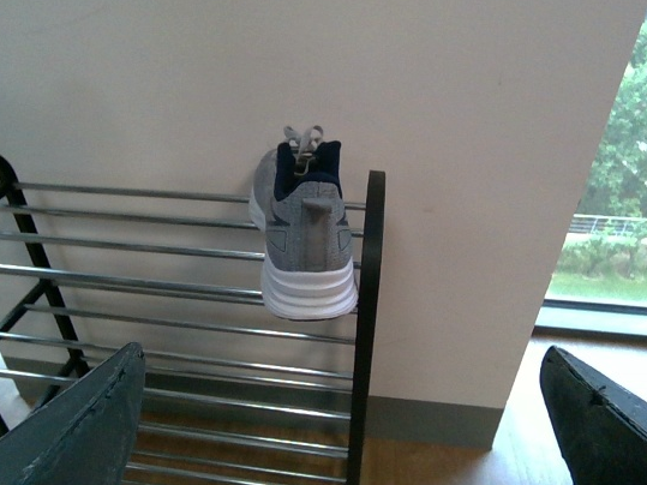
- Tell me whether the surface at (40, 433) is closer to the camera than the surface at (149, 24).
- yes
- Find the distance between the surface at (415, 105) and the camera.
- ~540 mm
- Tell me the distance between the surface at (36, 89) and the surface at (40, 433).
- ~619 mm
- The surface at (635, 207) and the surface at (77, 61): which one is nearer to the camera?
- the surface at (77, 61)
